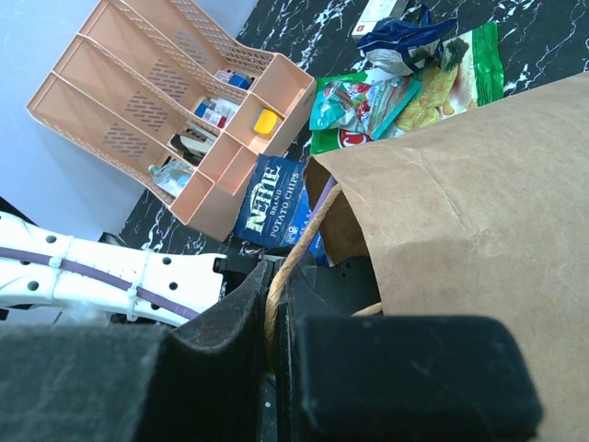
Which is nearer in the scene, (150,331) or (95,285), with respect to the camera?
(150,331)

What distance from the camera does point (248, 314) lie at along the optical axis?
0.275 ft

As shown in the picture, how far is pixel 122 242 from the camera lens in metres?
0.811

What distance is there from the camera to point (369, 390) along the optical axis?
0.099 ft

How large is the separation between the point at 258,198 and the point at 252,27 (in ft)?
1.674

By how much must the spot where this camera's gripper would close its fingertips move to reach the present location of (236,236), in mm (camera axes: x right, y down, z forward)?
(-90, 3, 452)

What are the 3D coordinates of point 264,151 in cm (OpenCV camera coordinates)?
(-5.2, -12.3, 61.0)

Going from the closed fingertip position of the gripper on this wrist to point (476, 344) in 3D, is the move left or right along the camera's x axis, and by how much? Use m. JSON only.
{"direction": "right", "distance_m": 0.025}

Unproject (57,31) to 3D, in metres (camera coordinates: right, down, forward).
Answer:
(-0.437, -0.354, 0.657)

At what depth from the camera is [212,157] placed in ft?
2.006

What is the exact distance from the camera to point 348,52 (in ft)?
2.147

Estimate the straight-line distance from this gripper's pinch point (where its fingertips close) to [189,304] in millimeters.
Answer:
150

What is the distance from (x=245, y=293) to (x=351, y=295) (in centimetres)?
13.5

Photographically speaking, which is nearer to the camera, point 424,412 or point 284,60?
point 424,412

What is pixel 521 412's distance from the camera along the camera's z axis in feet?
0.097

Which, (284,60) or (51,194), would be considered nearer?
(284,60)

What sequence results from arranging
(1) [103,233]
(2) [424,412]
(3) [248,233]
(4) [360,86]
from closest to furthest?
(2) [424,412], (4) [360,86], (3) [248,233], (1) [103,233]

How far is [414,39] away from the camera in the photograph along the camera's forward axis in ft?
1.461

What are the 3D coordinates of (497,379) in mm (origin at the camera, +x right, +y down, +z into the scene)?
(18, 13, 31)

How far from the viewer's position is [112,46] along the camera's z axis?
66.5 cm

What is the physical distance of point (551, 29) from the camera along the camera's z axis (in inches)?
18.60

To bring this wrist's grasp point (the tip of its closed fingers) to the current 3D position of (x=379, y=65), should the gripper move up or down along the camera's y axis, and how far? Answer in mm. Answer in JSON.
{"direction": "up", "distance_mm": 238}

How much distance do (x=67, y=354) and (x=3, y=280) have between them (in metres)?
0.282

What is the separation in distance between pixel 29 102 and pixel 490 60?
0.725 meters

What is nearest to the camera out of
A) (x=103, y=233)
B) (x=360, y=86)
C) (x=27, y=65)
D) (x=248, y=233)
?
(x=360, y=86)

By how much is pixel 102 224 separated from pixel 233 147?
430 mm

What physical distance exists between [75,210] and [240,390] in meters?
0.874
